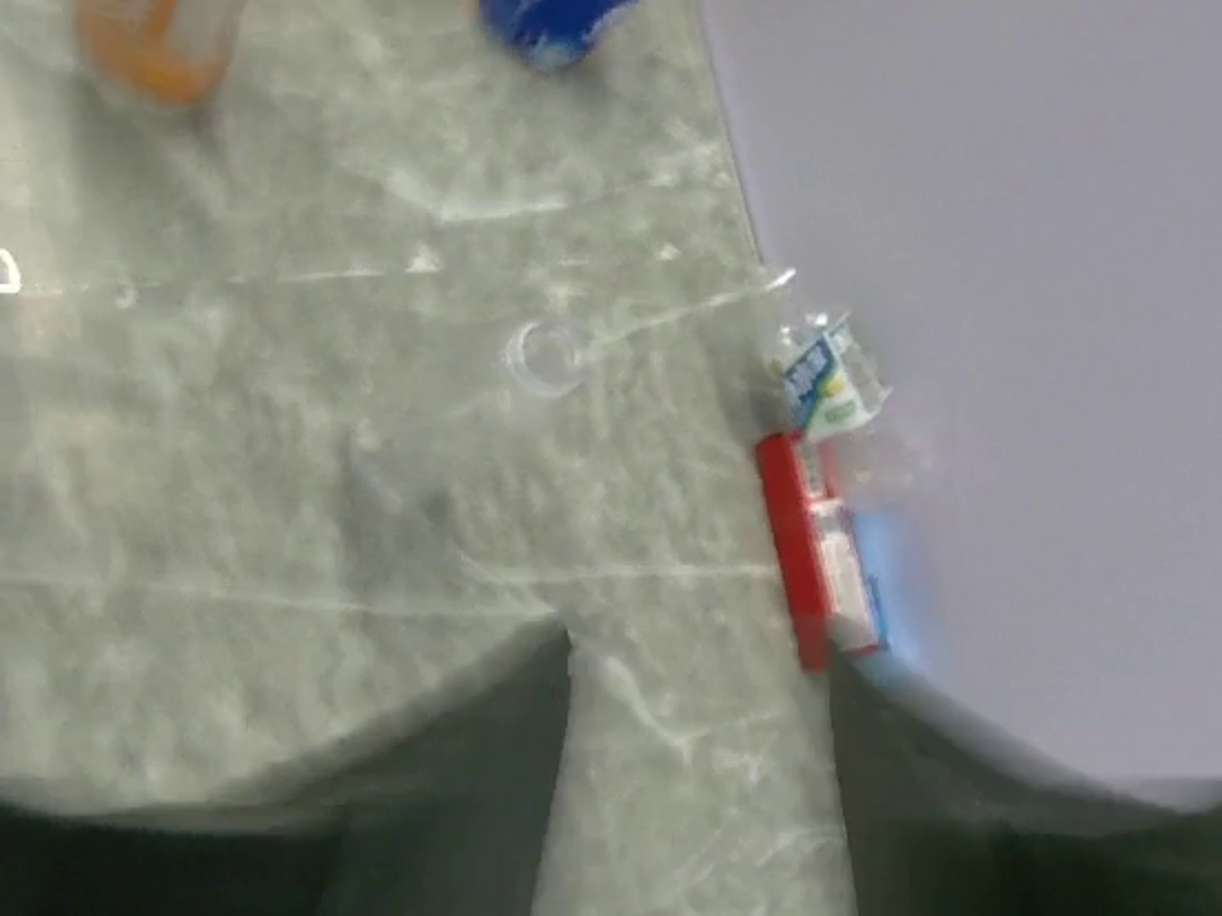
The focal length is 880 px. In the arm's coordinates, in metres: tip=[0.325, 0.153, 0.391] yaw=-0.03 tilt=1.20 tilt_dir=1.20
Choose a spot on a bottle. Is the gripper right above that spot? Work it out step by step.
Bottle: at (165, 49)
Going straight down, the gripper lands at: (235, 674)
Gap right in the picture: about -0.070 m
Gap up in the picture: about 0.287 m
Picture right, in the arm's axes = (cos(yaw), sin(yaw)) = (cos(-0.03), sin(-0.03)) = (1.000, -0.030)
Picture up, in the arm's axes = (-sin(yaw), cos(yaw)) = (0.030, 1.000)
Move = gap right * picture right + gap up * picture up = -0.070 * (1.000, -0.030) + 0.287 * (0.030, 1.000) = (-0.061, 0.289) m
New position = tip + move = (0.325, 0.153) + (-0.061, 0.289) = (0.264, 0.442) m
Distance to move = sqrt((-0.061)^2 + 0.289^2) = 0.295 m
Lined up (within 0.02 m)? 0.295 >= 0.02, so no
